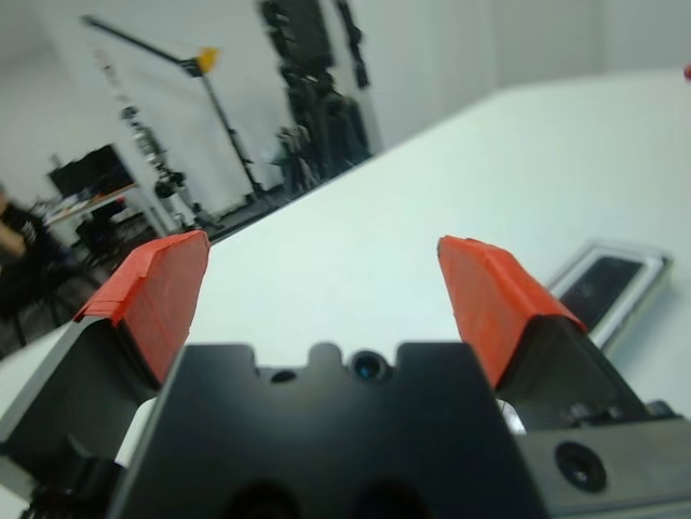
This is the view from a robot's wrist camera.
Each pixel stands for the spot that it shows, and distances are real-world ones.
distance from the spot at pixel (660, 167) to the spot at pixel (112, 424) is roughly fifty-two centimetres
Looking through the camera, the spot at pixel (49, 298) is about two hundred fifty-two centimetres away.
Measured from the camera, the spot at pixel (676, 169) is thirty-three centimetres away.
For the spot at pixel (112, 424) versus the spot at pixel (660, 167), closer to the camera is the spot at pixel (112, 424).
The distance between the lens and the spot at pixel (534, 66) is two hundred forty-two centimetres.
